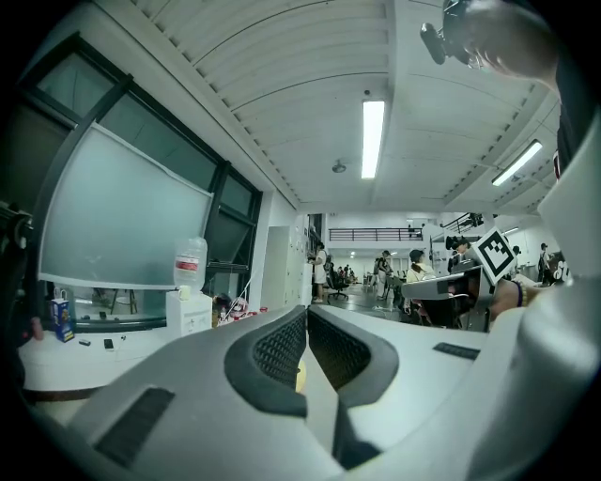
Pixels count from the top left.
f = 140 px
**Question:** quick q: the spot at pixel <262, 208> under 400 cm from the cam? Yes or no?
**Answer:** Yes.

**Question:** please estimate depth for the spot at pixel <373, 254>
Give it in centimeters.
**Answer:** 440

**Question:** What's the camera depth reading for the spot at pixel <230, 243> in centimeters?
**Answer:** 216

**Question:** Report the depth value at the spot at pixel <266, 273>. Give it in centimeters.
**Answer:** 222

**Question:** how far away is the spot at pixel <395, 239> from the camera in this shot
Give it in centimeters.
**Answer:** 426

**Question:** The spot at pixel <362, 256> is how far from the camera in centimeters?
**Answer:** 448

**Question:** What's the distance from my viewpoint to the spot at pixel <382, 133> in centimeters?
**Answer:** 113

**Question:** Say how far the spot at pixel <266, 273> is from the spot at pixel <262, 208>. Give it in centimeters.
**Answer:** 119

